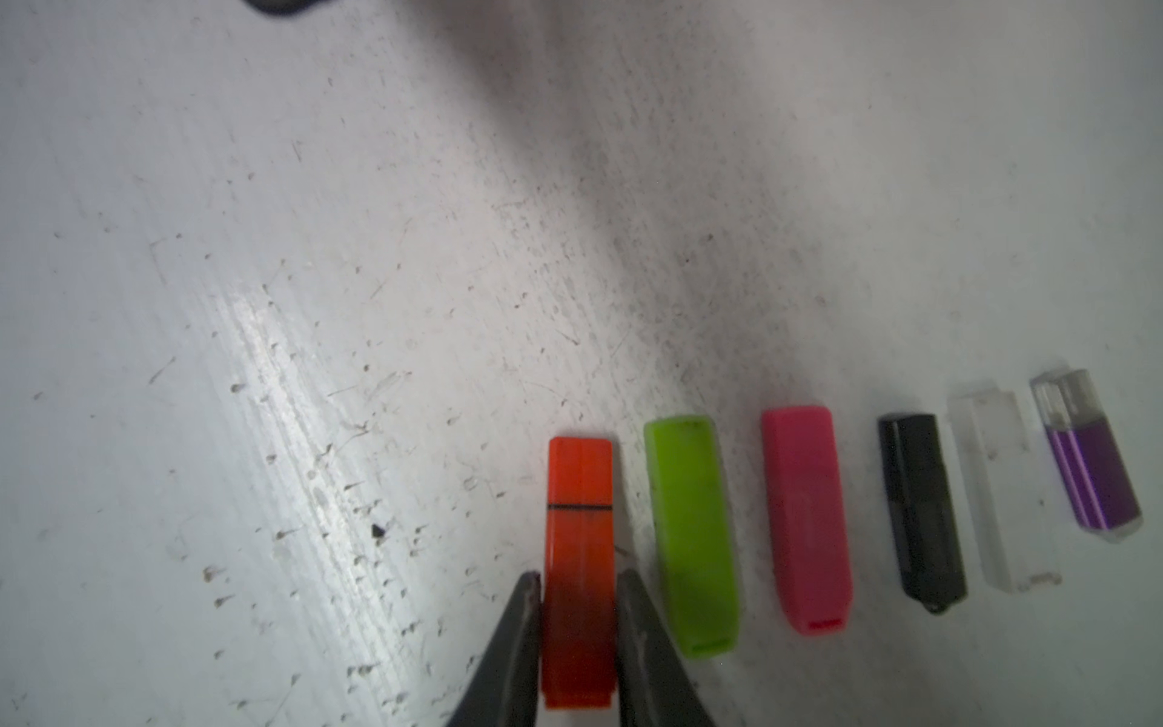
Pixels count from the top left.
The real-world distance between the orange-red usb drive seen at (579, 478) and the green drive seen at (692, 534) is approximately 3.4 centimetres.
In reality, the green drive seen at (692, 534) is 2.0 centimetres wide.
